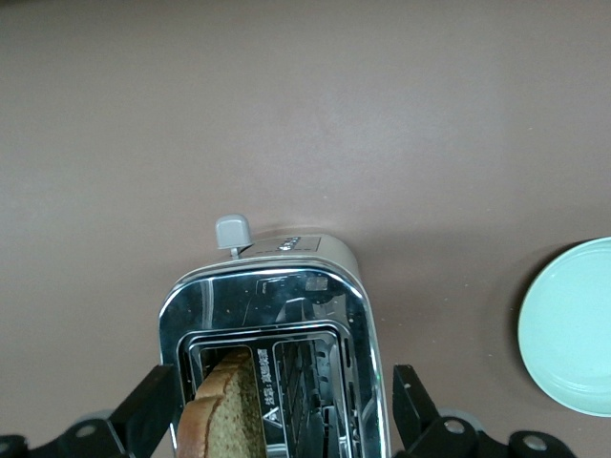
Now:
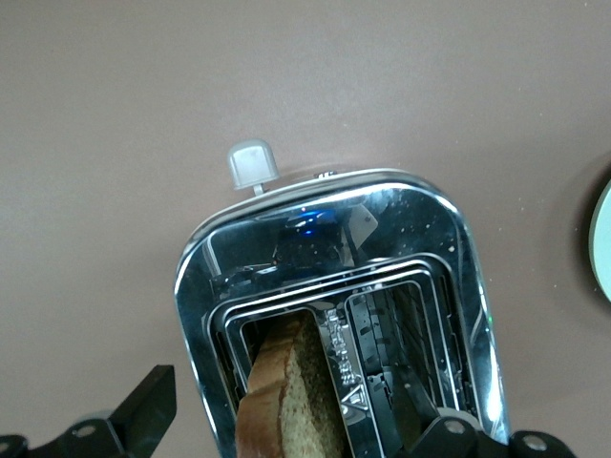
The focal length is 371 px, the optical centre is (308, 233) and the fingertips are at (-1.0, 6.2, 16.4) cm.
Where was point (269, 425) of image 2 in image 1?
[201, 422]
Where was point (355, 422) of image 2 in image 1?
[272, 434]
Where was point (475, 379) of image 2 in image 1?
[363, 419]
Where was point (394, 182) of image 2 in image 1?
[316, 268]
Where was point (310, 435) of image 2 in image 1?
[238, 439]
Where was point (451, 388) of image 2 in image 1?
[345, 423]
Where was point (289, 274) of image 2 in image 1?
[237, 320]
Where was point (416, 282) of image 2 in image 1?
[325, 340]
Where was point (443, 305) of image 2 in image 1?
[344, 359]
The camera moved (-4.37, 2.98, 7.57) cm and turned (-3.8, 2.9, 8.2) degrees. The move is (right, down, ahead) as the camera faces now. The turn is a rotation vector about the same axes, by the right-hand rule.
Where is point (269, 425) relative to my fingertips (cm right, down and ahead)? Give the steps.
Match in image 1: (201, 422)
Lens distortion: small
With the camera's turn undone = (201, 422) rotated by (3.8, -2.9, -8.2) degrees = (210, 409)
Shift in x = 210 - 269 = -59 px
Pixels from centre = 210 - 308 = -98 px
Depth = (focal length × move right - pixels from centre × move ahead) / shift = (371 × (-4.37) - (-98) × 7.57) / (-59) = (-1621.27 - (-741.86)) / (-59) = -879.41 / (-59) = 14.9 cm
Right of the camera = (x - centre x) × depth / focal length = (269 - 308) × 14.9 / 371 = -1.6 cm
Down from the camera = (y - centre y) × depth / focal length = (425 - 233) × 14.9 / 371 = 7.7 cm
Offset = (right, down, depth) - fingertips = (-1.6, 7.7, 14.9) - (-1.0, 6.2, 16.4) = (-0.6, 1.5, -1.5) cm
Is that point where the fingertips would close? maybe
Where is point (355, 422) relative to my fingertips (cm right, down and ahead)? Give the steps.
Match in image 1: (272, 434)
Lens distortion: small
With the camera's turn undone = (272, 434) rotated by (3.8, -2.9, -8.2) degrees = (281, 408)
Shift in x = 281 - 355 = -74 px
Pixels from centre = 281 - 308 = -27 px
Depth = (focal length × move right - pixels from centre × move ahead) / shift = (371 × (-4.37) - (-27) × 7.57) / (-74) = (-1621.27 - (-204.39)) / (-74) = -1416.88 / (-74) = 19.1 cm
Right of the camera = (x - centre x) × depth / focal length = (355 - 308) × 19.1 / 371 = 2.4 cm
Down from the camera = (y - centre y) × depth / focal length = (422 - 233) × 19.1 / 371 = 9.7 cm
Offset = (right, down, depth) - fingertips = (2.4, 9.7, 19.1) - (-1.0, 6.2, 16.4) = (3.4, 3.5, 2.7) cm
Is that point where the fingertips would close? no
